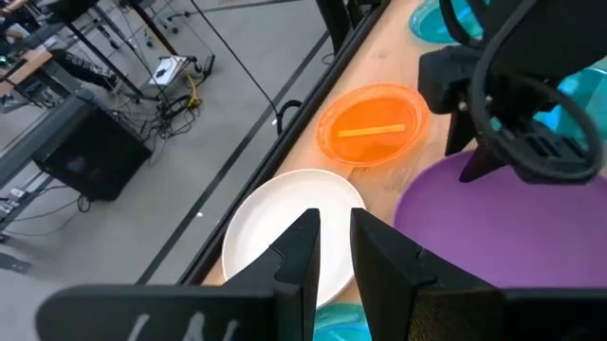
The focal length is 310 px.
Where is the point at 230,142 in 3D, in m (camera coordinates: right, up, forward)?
(-0.519, 0.215, 2.119)

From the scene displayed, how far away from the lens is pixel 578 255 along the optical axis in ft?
0.85

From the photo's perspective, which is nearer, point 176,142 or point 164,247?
point 164,247

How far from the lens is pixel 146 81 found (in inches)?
115.74

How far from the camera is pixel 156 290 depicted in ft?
0.12

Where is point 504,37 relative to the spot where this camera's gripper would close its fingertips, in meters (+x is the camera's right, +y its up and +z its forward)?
(0.098, 0.094, 0.057)

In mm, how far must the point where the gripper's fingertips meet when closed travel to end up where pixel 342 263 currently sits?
236

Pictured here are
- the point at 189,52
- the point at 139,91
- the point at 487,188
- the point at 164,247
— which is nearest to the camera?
the point at 487,188

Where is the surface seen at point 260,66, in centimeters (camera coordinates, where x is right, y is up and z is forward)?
(-38.6, 89.9, 257.6)

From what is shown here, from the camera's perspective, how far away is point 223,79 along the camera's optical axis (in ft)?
8.89

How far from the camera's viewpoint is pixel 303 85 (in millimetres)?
2172

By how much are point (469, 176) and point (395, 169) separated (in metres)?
0.09

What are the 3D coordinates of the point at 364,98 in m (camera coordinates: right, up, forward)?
(0.090, 0.117, 0.473)

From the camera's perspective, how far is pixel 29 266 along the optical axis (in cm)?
216.3

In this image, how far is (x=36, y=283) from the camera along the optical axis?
202.5 centimetres

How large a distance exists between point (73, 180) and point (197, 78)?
138.7 centimetres

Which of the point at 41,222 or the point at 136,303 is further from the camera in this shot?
the point at 41,222

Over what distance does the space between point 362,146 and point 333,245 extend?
0.491 ft

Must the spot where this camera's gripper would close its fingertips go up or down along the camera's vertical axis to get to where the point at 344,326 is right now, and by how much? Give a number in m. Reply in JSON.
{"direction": "down", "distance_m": 0.127}

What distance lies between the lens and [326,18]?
5.321ft

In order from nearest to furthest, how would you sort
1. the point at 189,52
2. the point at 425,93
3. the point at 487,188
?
the point at 425,93 < the point at 487,188 < the point at 189,52

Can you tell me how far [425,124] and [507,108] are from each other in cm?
15.8

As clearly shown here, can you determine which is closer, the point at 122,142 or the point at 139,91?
the point at 122,142

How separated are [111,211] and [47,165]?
1.586 ft

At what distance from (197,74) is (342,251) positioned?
300.0 centimetres

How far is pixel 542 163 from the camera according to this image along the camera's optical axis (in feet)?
0.68

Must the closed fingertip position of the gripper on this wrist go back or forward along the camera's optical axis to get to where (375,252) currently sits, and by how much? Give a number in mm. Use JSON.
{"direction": "back", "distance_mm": 32}
